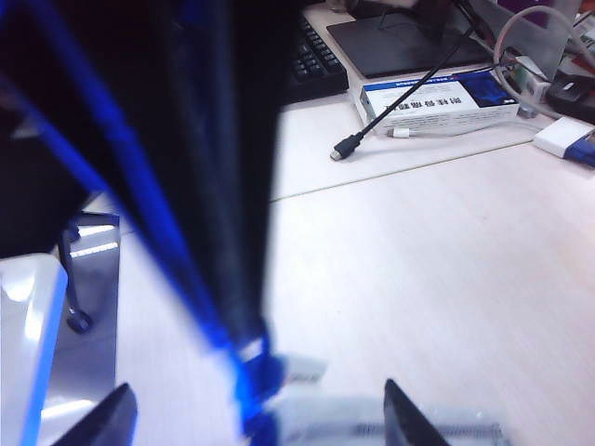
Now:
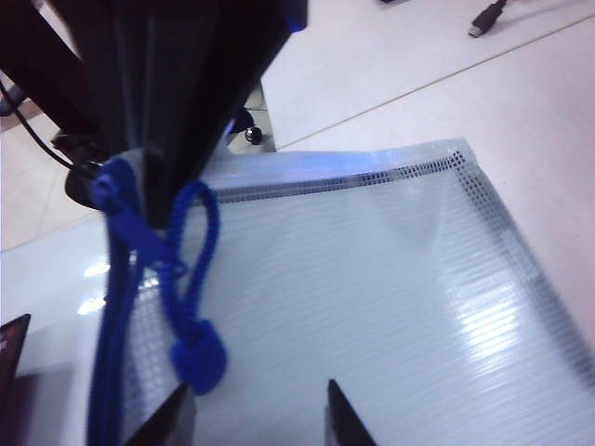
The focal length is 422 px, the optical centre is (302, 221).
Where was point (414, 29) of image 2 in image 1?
[284, 140]
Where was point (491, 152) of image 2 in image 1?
[331, 278]
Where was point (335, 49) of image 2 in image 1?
hidden
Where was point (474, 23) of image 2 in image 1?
[336, 148]
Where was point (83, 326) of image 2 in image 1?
out of view
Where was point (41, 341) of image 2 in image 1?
out of view
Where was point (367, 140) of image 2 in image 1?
hidden
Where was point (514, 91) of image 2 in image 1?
[360, 220]
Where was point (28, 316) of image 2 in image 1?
out of view
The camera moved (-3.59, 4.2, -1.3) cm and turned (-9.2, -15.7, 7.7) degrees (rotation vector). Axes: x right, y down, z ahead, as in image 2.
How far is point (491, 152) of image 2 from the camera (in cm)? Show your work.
Match in image 1: (331, 278)
Lens distortion: small
Corrected for the turn = (331, 278) rotated by (9.2, 15.7, -7.7) degrees = (455, 198)
Shift in y = 198 - 152 = 46 px
Pixels from centre = 198 - 221 = -23 px
Depth = (focal length * move down - pixels from centre * move ahead) / shift = (422 * 4.2 - (-23) * (-1.3)) / 46 = (1772.4 - 29.9) / 46 = 1742.5 / 46 = 37.9 cm
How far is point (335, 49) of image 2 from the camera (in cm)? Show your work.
Match in image 1: hidden, so can't triangulate
Estimated depth ≈ 57.9 cm
